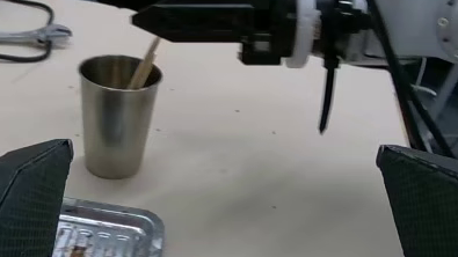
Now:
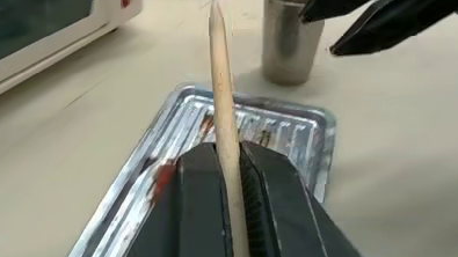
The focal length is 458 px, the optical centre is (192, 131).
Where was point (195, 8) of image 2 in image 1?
[8, 80]
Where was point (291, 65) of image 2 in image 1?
[117, 156]
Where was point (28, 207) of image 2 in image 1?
out of view
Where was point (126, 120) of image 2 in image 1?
out of view
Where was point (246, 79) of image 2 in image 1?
hidden
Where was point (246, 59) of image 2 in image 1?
hidden
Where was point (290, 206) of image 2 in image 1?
on the gripper
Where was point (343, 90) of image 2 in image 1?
[176, 182]
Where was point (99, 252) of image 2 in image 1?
out of view
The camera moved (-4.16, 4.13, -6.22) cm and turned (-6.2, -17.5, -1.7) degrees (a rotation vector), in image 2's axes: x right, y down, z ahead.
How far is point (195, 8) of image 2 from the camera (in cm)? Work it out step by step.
In image 1: (8, 80)
Lens distortion: small
With the camera's turn undone = (8, 80) rotated by (6.2, 17.5, 1.7) degrees = (157, 31)
Disparity in x = 157 - 195 = -38 px
Pixels from centre = 157 - 192 = -35 px
Depth = (focal length * move right - pixels from centre * move ahead) / disparity = (458 * (-4.16) - (-35) * (-6.22)) / (-38) = (-1905.28 - 217.7) / (-38) = -2122.98 / (-38) = 55.9 cm
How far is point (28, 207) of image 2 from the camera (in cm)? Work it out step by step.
In image 1: out of view, so can't triangulate
Estimated depth: about 30.8 cm
